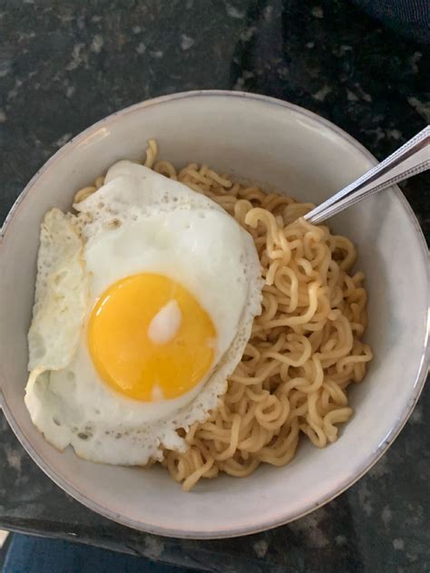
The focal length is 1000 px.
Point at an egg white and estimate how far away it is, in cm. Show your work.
Position in the image: (118, 254)
Opposite edges: (88, 458), (183, 186)
Span in the image = √((183 - 88)² + (458 - 186)²) = 288 px
Real span ≈ 9.9 cm
Depth = focal length × real span / span in the image = 1000 × 9.9 / 288 = 34.4 cm
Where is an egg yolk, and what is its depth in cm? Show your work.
Position in the image: (151, 338)
Opposite edges: (102, 294), (199, 382)
Span in the image = √((199 - 102)² + (382 - 294)²) = 131 px
Real span ≈ 4.4 cm
Depth = focal length × real span / span in the image = 1000 × 4.4 / 131 = 33.6 cm
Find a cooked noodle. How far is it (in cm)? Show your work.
Position in the image: (279, 338)
Opposite edges: (277, 463), (279, 197)
Span in the image = √((279 - 277)² + (463 - 197)²) = 266 px
Real span ≈ 9.4 cm
Depth = focal length × real span / span in the image = 1000 × 9.4 / 266 = 35.3 cm
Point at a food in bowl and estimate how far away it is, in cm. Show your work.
Position in the image: (191, 323)
Opposite edges: (36, 304), (368, 347)
Span in the image = √((368 - 36)² + (347 - 304)²) = 335 px
Real span ≈ 11.6 cm
Depth = focal length × real span / span in the image = 1000 × 11.6 / 335 = 34.6 cm
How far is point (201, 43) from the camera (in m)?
0.39
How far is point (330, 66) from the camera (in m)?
0.39
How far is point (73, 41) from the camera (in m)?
0.40
